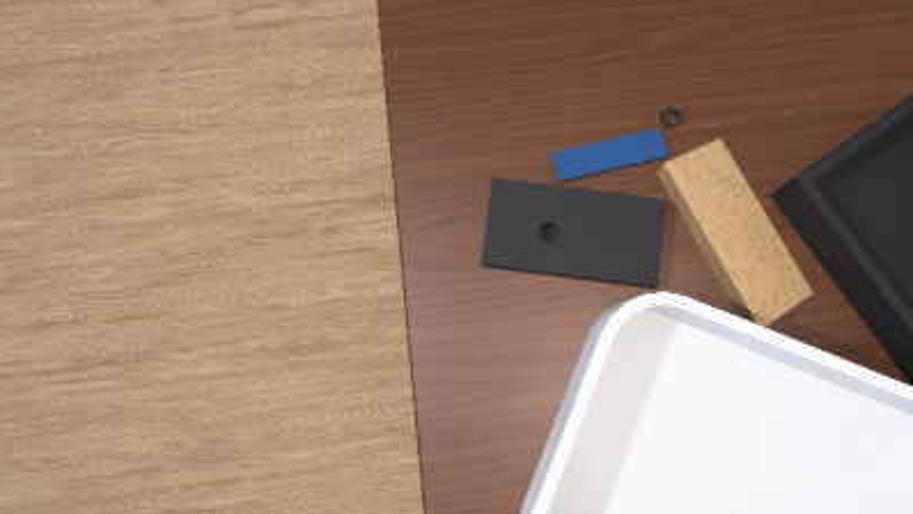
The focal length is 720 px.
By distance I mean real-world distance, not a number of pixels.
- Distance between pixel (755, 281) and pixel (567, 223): 12.4 cm
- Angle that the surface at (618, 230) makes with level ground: 0 deg
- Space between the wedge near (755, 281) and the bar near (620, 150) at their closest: 0.5 cm
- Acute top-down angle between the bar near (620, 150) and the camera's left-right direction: 13 deg
